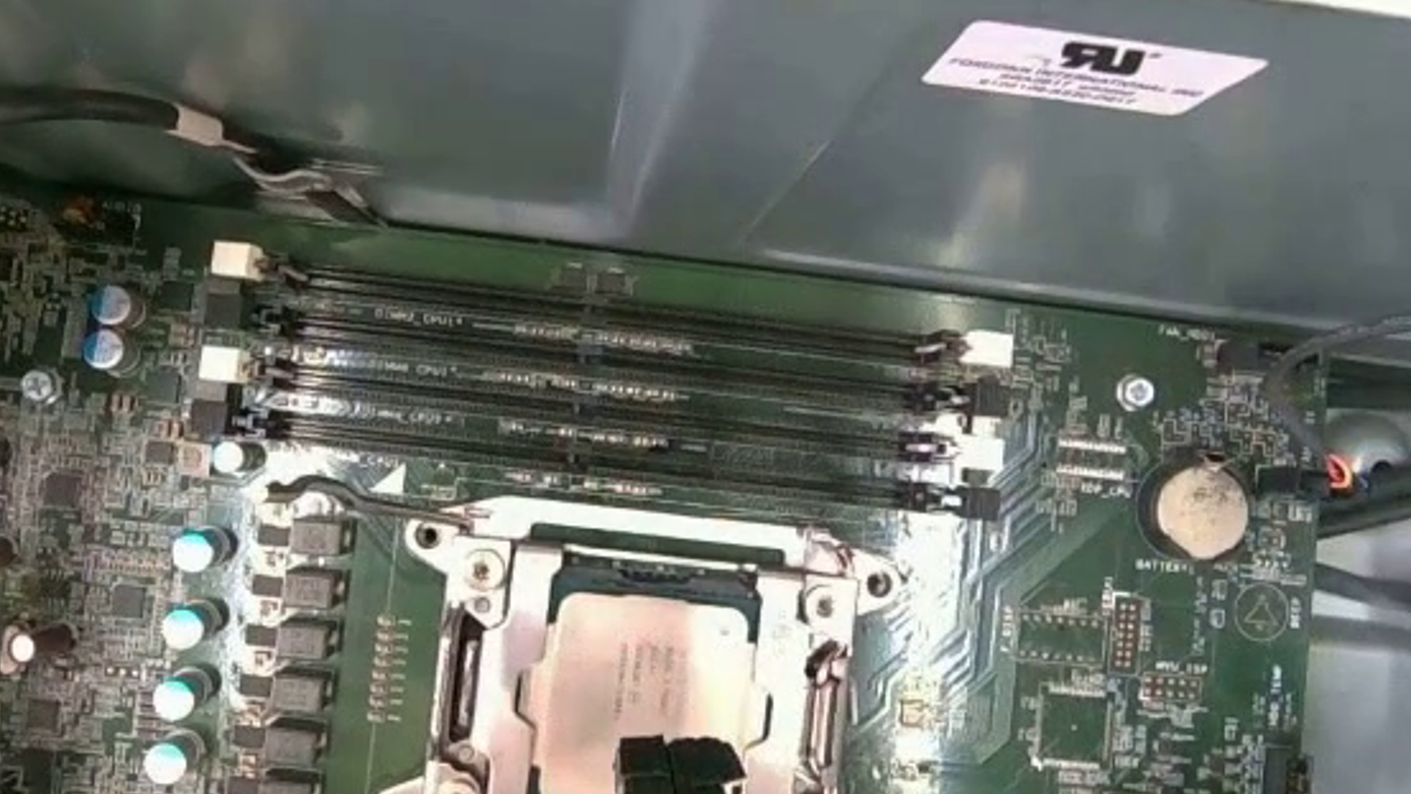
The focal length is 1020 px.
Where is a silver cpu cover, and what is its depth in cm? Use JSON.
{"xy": [552, 677], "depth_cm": 20.1}
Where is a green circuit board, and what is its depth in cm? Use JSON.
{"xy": [1052, 665], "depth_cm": 21.3}
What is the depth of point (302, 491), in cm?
20.7
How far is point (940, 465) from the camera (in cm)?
20.6
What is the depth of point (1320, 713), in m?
0.230
